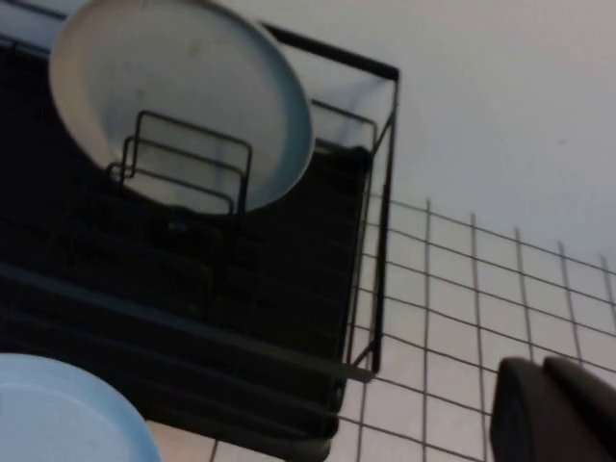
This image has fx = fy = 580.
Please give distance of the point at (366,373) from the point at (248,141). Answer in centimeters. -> About 24.7 cm.
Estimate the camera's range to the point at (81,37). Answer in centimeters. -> About 44.7 cm.
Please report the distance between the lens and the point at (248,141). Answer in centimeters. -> About 48.2 cm.
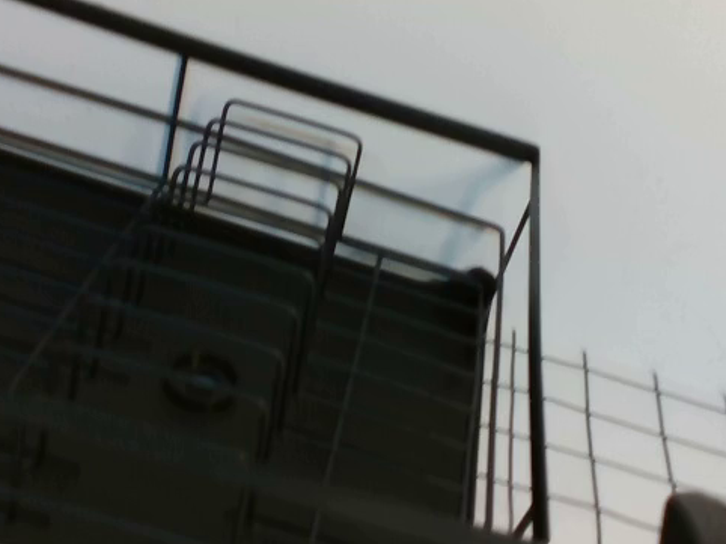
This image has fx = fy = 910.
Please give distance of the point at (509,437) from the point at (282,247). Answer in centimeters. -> About 18.2 cm.
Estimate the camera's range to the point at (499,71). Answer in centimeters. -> About 51.1 cm.
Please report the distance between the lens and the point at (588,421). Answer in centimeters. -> About 54.1 cm.
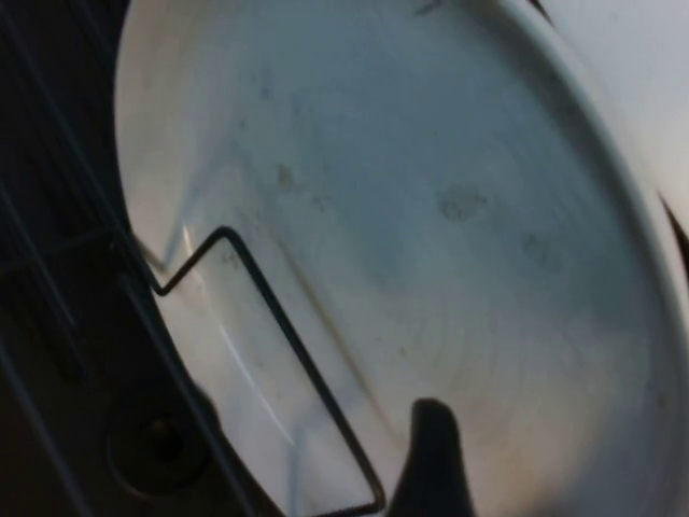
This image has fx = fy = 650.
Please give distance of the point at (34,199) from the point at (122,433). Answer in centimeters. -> About 10.0 cm.
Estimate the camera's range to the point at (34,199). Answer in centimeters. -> About 26.4 cm.
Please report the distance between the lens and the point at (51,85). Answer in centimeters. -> About 28.3 cm.
